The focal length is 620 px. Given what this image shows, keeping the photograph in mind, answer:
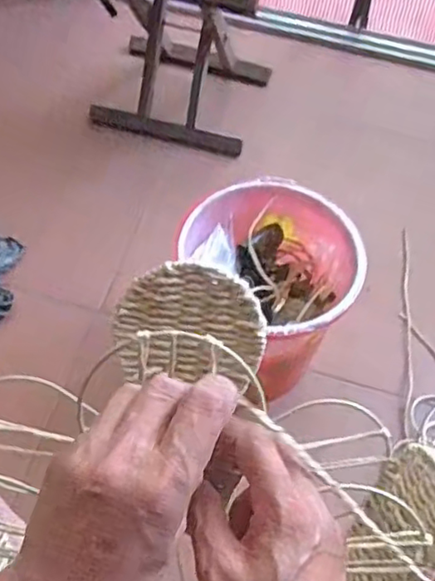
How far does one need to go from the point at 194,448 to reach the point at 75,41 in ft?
4.827

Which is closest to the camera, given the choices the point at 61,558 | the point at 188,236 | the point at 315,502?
the point at 61,558

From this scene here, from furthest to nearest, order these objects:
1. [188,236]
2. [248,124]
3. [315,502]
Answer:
[248,124], [188,236], [315,502]

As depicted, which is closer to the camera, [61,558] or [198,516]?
[61,558]

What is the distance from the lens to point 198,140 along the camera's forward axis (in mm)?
1255

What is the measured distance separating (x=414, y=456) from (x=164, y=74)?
1.004m

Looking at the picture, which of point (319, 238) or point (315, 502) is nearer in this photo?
point (315, 502)

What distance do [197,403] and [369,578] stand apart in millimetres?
269

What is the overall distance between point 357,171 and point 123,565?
1052 millimetres

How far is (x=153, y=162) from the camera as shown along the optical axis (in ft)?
4.158

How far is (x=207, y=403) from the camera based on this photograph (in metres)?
0.291

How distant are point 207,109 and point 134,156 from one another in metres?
0.170

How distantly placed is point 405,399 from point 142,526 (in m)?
0.789

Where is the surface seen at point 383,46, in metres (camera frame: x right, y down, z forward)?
(0.365, -0.526, 1.462)

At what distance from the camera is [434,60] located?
141.1 cm

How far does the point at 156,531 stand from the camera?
27.2 cm

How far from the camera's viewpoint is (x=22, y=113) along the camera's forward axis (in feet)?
5.173

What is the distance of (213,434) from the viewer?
288mm

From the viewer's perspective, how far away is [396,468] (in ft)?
1.625

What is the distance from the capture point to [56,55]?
155.2cm

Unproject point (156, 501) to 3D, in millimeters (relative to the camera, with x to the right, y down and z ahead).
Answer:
(-28, 96, 270)

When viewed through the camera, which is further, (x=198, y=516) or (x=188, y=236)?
(x=188, y=236)

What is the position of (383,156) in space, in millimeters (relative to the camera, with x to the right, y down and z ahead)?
(313, -246, 1231)
